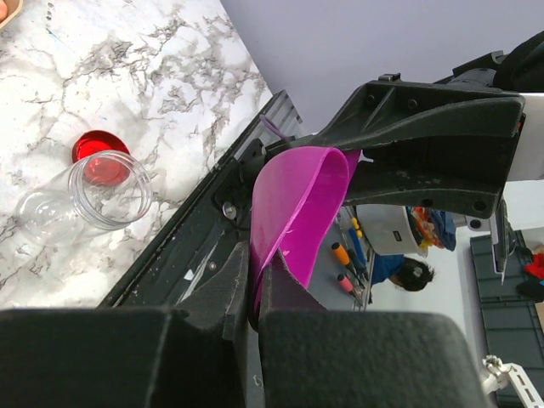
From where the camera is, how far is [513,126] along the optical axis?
185mm

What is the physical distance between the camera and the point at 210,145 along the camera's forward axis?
1.806ft

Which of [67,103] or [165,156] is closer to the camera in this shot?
[67,103]

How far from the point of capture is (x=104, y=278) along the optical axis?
358 mm

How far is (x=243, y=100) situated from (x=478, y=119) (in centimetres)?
53.0

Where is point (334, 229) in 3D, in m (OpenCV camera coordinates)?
(0.153, 0.056, 0.855)

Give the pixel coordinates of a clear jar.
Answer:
(98, 191)

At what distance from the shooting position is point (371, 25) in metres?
0.652

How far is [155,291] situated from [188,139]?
0.232m

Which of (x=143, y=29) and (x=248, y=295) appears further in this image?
(x=143, y=29)

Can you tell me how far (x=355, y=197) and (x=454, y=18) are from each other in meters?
0.586

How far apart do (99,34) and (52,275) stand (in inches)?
12.01

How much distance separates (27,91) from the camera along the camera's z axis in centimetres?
33.6

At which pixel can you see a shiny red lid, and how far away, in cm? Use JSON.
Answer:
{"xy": [100, 146], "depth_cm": 38.4}

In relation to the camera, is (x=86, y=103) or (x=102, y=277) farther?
(x=86, y=103)

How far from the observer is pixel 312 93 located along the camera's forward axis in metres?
0.781

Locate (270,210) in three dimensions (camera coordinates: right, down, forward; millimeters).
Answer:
(-2, 1, 138)

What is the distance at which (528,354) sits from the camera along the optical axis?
5.001ft

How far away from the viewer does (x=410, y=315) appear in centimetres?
3.3
